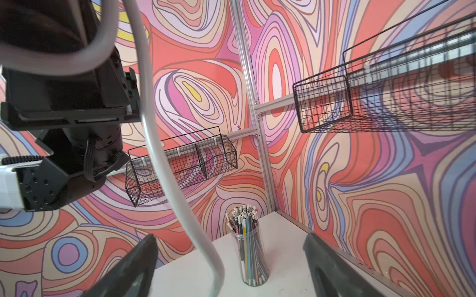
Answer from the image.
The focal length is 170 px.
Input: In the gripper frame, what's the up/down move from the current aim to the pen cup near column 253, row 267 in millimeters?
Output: 383 mm down
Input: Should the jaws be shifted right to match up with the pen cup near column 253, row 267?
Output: yes
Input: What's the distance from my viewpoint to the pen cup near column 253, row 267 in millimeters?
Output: 450 mm
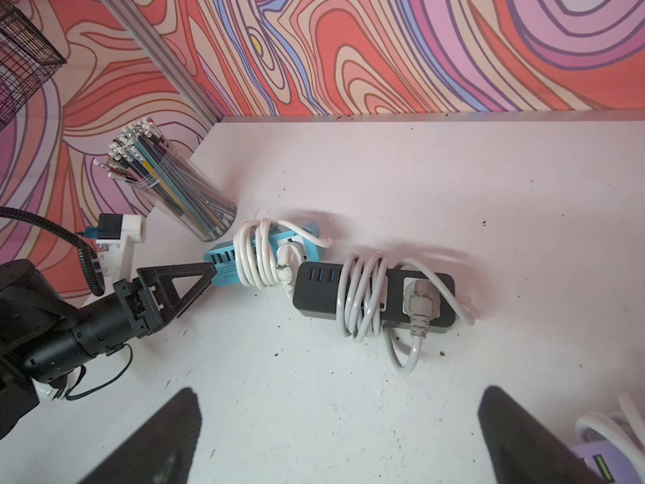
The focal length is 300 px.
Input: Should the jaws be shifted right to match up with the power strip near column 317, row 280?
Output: no
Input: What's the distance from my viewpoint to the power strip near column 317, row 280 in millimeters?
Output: 319 mm
